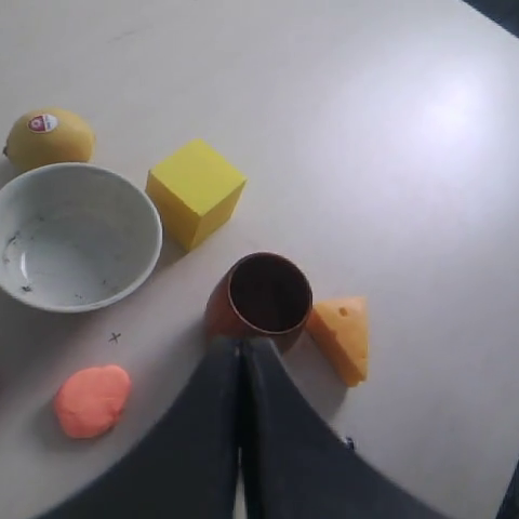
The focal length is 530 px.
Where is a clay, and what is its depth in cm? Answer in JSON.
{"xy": [92, 399], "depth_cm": 37.6}
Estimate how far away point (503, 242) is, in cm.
57.9
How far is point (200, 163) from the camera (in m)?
0.46
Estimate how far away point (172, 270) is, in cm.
46.3
